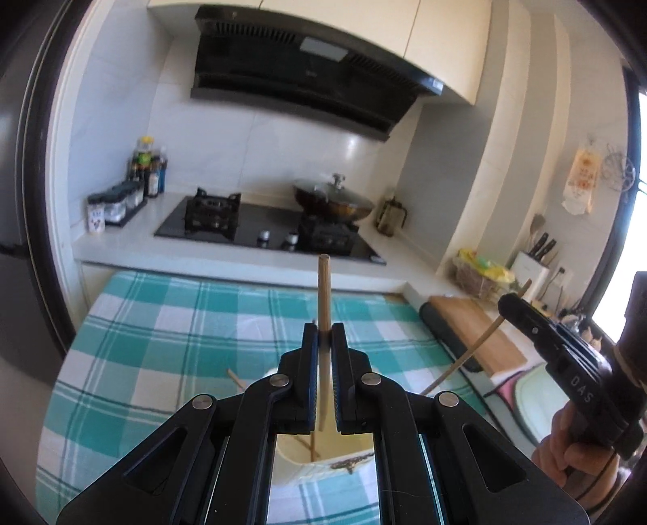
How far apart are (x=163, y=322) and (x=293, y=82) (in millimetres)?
901

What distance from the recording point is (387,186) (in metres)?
1.25

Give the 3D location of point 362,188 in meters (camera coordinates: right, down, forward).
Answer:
(0.210, -0.400, 1.217)

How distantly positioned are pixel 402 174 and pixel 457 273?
62.1 centimetres

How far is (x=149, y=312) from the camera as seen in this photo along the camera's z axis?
0.43m

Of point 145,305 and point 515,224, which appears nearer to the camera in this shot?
point 145,305

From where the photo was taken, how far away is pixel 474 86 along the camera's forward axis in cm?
68.1

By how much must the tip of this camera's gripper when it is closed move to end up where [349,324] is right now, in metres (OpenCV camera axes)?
(0.071, 0.106, 0.474)

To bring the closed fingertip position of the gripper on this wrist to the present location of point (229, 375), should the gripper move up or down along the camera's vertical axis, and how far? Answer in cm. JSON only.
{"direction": "down", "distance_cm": 15.0}

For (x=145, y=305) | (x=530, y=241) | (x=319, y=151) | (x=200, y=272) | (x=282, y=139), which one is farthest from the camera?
(x=319, y=151)

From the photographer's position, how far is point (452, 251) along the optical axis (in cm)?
91.6

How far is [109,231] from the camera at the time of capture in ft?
1.71

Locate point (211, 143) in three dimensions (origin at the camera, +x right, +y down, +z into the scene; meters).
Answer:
(-0.473, -0.533, 0.909)

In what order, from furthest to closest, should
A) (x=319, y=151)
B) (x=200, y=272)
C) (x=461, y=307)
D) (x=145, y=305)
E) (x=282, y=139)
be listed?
(x=319, y=151) → (x=282, y=139) → (x=461, y=307) → (x=200, y=272) → (x=145, y=305)

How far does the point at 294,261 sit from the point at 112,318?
492 mm

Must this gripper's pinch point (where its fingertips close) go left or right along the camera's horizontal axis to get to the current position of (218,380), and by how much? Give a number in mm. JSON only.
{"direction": "left", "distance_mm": 171}

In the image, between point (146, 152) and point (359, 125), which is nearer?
point (146, 152)

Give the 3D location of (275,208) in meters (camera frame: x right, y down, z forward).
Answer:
(-0.202, -0.260, 1.073)

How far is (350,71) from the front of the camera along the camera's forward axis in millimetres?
724

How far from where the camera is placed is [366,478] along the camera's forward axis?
10.54 inches

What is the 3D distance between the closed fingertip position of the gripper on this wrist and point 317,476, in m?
0.25

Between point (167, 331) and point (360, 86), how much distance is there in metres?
1.02

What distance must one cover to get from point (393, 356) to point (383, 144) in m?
1.02

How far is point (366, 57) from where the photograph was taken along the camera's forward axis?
602 mm

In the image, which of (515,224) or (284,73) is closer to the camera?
(284,73)

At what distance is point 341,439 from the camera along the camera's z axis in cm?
29.7

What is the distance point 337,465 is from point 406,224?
3.657 ft
